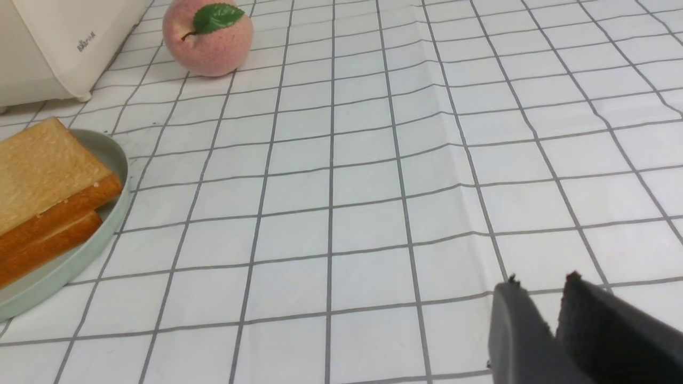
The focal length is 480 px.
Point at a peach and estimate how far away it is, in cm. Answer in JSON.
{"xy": [207, 40], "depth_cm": 41.7}
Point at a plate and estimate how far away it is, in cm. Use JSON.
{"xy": [114, 154], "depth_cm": 37.1}
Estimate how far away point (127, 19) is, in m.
0.53
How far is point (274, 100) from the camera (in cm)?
41.7
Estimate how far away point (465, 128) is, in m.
0.35
